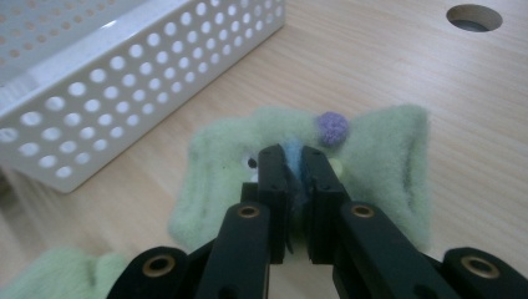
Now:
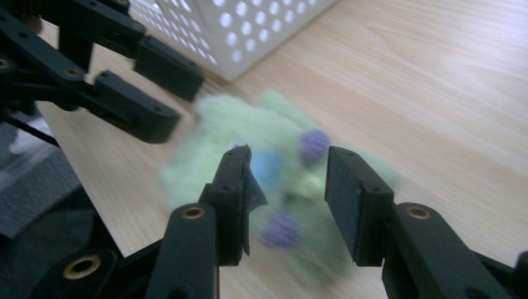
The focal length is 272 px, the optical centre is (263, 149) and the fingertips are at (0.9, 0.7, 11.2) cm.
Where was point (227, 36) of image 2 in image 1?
[40, 161]
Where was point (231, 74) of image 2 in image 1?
[62, 188]
